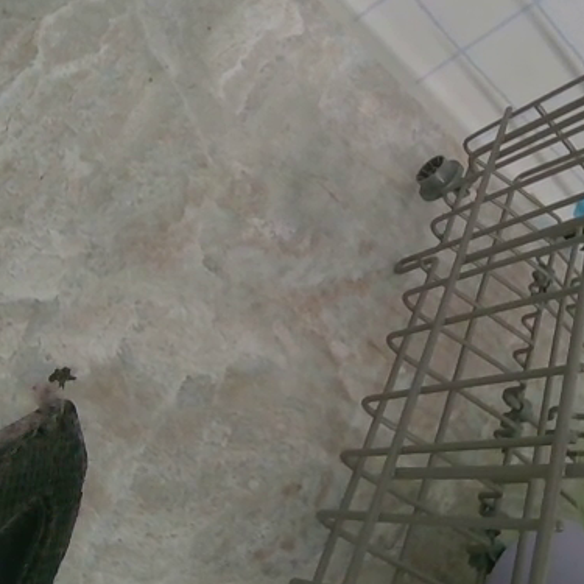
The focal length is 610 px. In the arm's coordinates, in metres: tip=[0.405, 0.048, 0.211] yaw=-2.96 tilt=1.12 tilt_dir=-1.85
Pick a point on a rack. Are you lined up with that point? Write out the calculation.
Rack: at (421, 506)
Spot straight below the gripper: (20, 483)
Error right in the image ≈ 0.195 m
Error up in the image ≈ -0.006 m
Image right, in the arm's axes = (cos(yaw), sin(yaw)) = (cos(-2.96), sin(-2.96)) = (-0.984, -0.181)
Image up, in the arm's axes = (-sin(yaw), cos(yaw)) = (0.181, -0.984)
Move = error right × image right + error up × image up = 0.195 × (-0.984, -0.181) + (-0.006) × (0.181, -0.984) = (-0.193, -0.029) m
Target = tip + move = (0.405, 0.048) + (-0.193, -0.029) = (0.212, 0.019) m
Length of the move = √((-0.193)² + (-0.029)²) = 0.195 m
Lined up (within 0.02 m)? 0.195 ≥ 0.02, so no
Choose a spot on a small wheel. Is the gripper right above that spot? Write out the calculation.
Small wheel: at (441, 175)
Spot straight below the gripper: (20, 483)
Error right in the image ≈ 0.213 m
Error up in the image ≈ 0.201 m
Image right, in the arm's axes = (cos(yaw), sin(yaw)) = (cos(-2.96), sin(-2.96)) = (-0.984, -0.181)
Image up, in the arm's axes = (-sin(yaw), cos(yaw)) = (0.181, -0.984)
Move = error right × image right + error up × image up = 0.213 × (-0.984, -0.181) + 0.201 × (0.181, -0.984) = (-0.173, -0.236) m
Target = tip + move = (0.405, 0.048) + (-0.173, -0.236) = (0.232, -0.188) m
Length of the move = √((-0.173)² + (-0.236)²) = 0.293 m
Lined up (within 0.02 m)? 0.293 ≥ 0.02, so no
